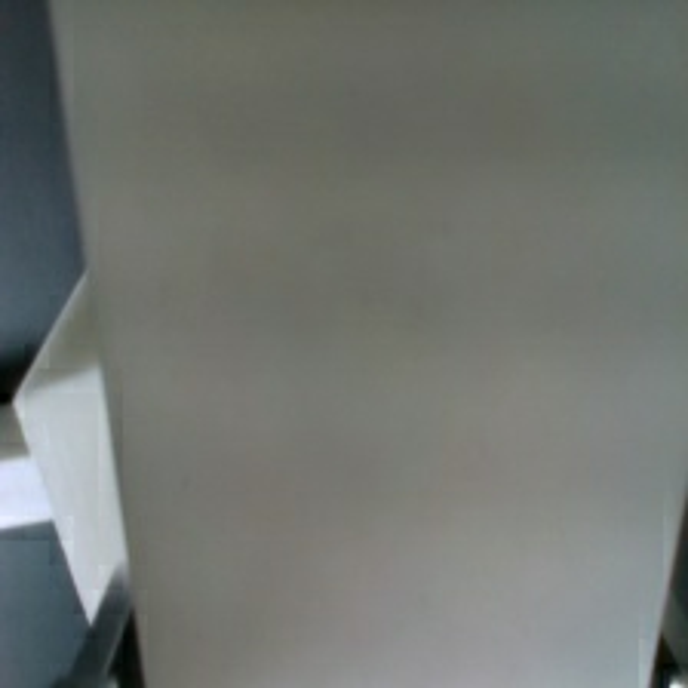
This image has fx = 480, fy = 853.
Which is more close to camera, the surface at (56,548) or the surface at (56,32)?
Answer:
The surface at (56,32).
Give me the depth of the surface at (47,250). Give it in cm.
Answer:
Approximately 21.7cm.
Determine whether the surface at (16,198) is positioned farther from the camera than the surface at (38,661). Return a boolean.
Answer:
False
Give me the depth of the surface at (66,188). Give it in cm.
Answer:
Approximately 21.0cm.
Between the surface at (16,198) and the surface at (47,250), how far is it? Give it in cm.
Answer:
Approximately 1.7cm.
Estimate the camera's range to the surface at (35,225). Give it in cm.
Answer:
Approximately 21.3cm.
